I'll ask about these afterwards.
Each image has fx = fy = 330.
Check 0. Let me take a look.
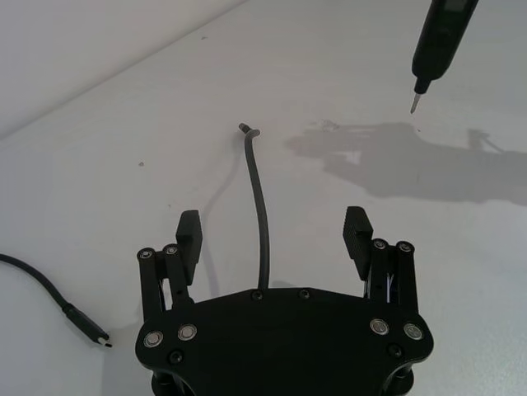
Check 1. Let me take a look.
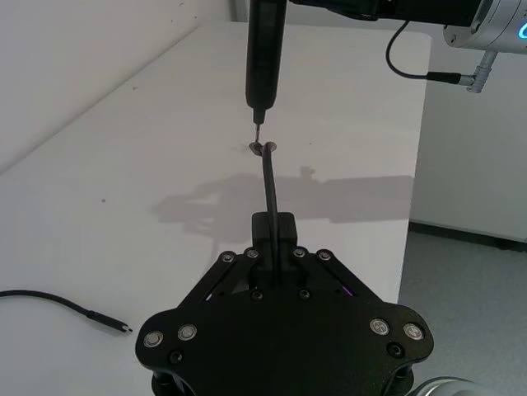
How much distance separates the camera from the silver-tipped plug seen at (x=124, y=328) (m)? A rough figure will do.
0.25 meters
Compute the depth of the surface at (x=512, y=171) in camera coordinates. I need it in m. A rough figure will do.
0.94 meters
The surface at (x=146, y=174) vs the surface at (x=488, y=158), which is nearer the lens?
The surface at (x=146, y=174)
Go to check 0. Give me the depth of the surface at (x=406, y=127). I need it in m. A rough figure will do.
0.32 meters
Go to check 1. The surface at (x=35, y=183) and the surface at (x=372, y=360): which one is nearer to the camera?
The surface at (x=372, y=360)
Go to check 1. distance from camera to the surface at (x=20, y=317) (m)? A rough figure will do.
0.25 meters
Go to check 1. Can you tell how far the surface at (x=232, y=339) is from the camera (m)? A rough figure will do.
0.10 meters
